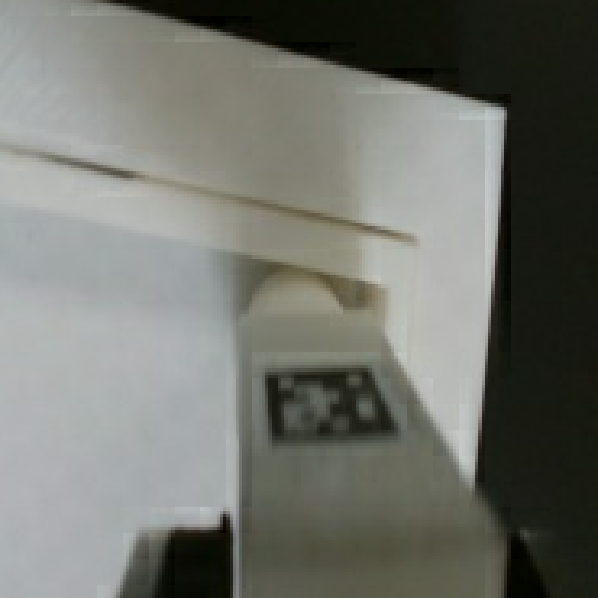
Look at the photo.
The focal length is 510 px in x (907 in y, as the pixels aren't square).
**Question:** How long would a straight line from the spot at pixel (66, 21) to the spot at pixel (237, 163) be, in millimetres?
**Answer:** 40

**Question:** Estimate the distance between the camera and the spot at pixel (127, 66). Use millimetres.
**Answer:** 115

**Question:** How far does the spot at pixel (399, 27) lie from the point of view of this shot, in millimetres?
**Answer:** 148

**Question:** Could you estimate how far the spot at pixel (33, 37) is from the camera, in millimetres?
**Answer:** 112

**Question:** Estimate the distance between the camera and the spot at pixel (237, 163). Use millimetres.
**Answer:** 119

